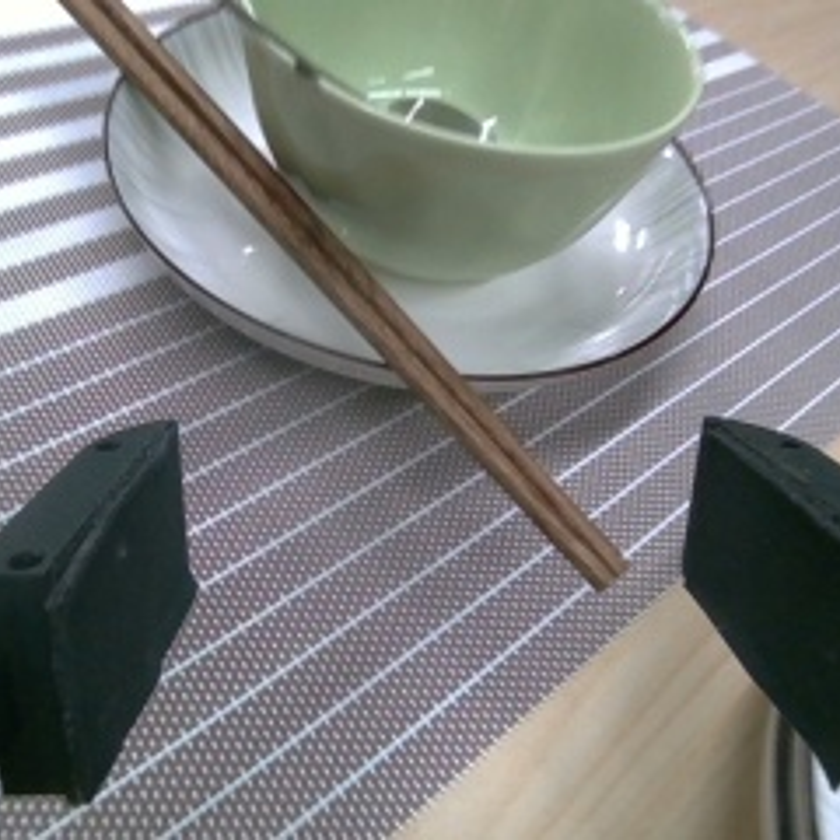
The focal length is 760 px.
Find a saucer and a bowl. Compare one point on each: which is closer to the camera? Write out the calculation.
Saucer: pixel (537, 323), depth ≈ 22.3 cm
Bowl: pixel (470, 117), depth ≈ 25.1 cm
Compare the depths: 22.3 < 25.1
Answer: saucer
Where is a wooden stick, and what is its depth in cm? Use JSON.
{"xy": [460, 414], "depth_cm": 16.1}
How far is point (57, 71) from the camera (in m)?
0.268
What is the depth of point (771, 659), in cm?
8.1
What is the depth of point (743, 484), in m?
0.079
